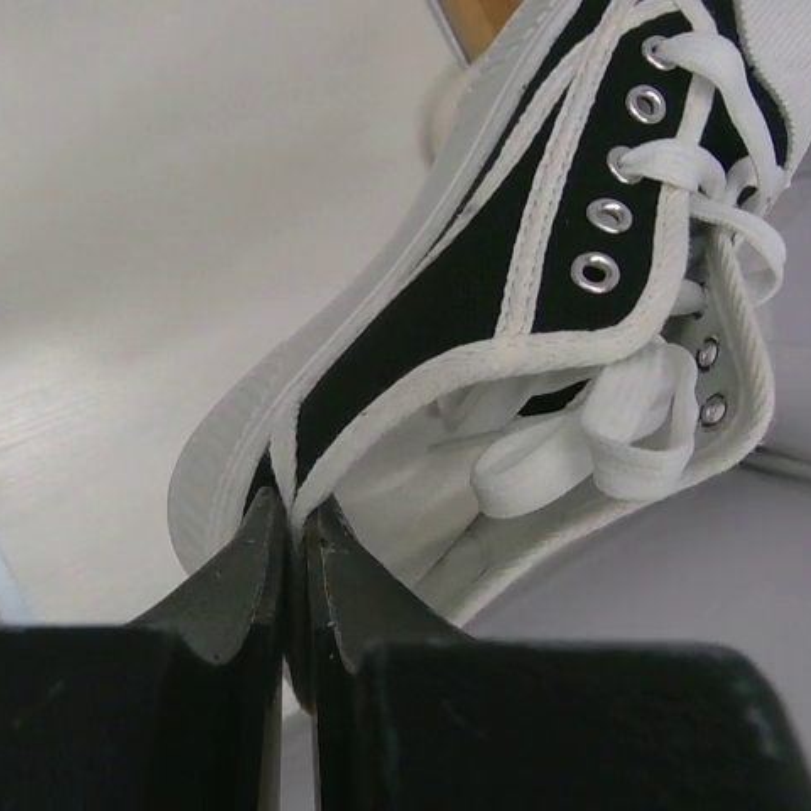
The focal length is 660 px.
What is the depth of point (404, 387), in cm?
12.8
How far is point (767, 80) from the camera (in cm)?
16.0
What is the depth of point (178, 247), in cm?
38.8
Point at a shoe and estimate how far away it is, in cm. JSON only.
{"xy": [543, 364], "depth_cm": 13.0}
